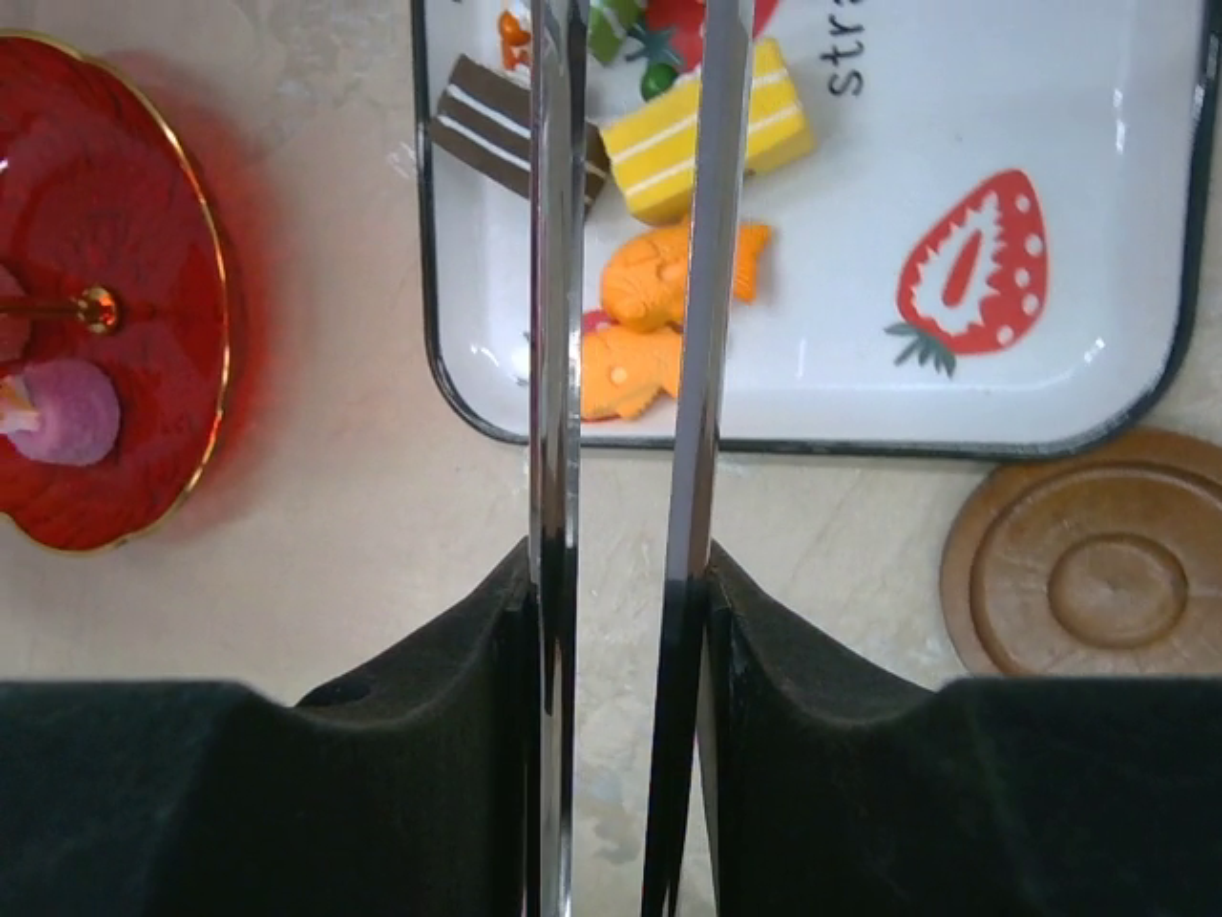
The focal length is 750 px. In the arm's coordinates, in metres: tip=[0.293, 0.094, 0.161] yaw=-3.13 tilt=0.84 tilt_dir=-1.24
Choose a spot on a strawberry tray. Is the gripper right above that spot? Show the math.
Strawberry tray: pixel (978, 266)
Going straight down, the gripper lands at: (751, 469)
Error right in the picture ≈ 0.077 m
Error up in the picture ≈ 0.071 m
Picture right, in the arm's axes = (cos(yaw), sin(yaw)) = (cos(-3.13), sin(-3.13)) = (-1.000, -0.012)
Picture up, in the arm's axes = (-sin(yaw), cos(yaw)) = (0.012, -1.000)
Move = error right × picture right + error up × picture up = 0.077 × (-1.000, -0.012) + 0.071 × (0.012, -1.000) = (-0.076, -0.072) m
New position = tip + move = (0.293, 0.094) + (-0.076, -0.072) = (0.217, 0.022) m
Length of the move = √((-0.076)² + (-0.072)²) = 0.105 m
Lined up (within 0.02 m)? 0.105 ≥ 0.02, so no
